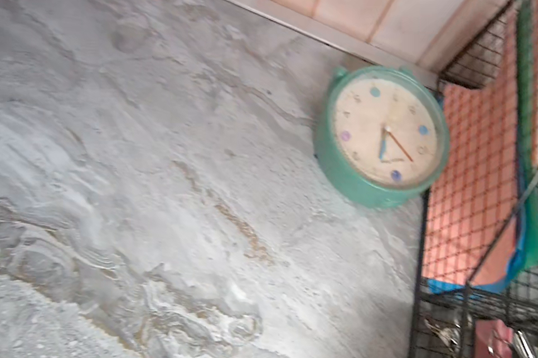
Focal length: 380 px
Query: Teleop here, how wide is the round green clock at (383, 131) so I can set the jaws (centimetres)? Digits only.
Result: 12.3
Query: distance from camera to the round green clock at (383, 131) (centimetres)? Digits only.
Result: 34.9
